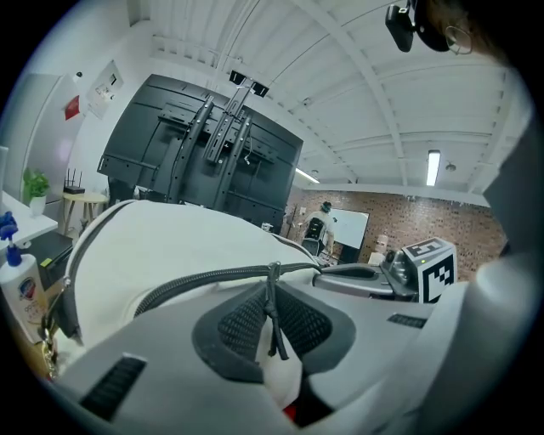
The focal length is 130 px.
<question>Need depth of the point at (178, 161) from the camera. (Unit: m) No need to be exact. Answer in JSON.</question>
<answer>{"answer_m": 0.5}</answer>
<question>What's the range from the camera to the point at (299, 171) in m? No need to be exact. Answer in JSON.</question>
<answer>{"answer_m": 4.2}</answer>
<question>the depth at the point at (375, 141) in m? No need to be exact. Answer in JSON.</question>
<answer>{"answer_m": 2.0}</answer>
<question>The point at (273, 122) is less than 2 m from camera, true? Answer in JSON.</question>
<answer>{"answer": true}</answer>
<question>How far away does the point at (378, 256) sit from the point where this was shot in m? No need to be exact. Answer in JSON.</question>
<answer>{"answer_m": 2.7}</answer>
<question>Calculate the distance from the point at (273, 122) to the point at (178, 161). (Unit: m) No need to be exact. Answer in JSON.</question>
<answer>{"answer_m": 0.7}</answer>
